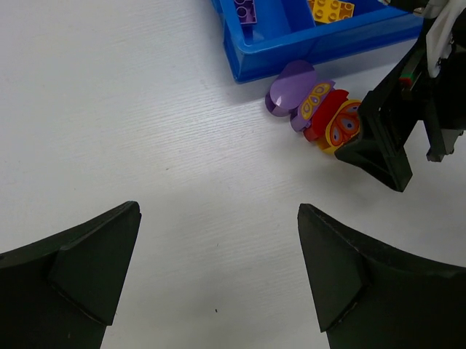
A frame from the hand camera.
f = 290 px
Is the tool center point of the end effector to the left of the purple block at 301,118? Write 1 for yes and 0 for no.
1
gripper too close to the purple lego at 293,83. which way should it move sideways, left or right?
Left.
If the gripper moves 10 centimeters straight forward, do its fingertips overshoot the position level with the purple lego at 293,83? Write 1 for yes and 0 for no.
0
